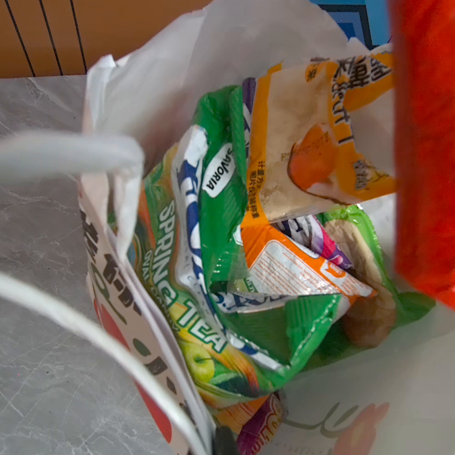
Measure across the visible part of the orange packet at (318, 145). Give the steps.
Actual size ≈ 6.1 cm
Endpoints: (317, 60), (319, 212)
Size in pixels = √((319 - 317)² + (212 - 60)²) = 152 px
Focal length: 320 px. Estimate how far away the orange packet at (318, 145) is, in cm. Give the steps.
Depth = focal length · actual size / size in pixels = 320 · 6.1 / 152 = 12.8 cm
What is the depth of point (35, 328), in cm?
33.4
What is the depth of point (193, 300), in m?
0.136
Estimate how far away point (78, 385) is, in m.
0.323
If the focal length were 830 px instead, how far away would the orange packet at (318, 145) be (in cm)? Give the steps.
Depth = focal length · actual size / size in pixels = 830 · 6.1 / 152 = 33.3 cm
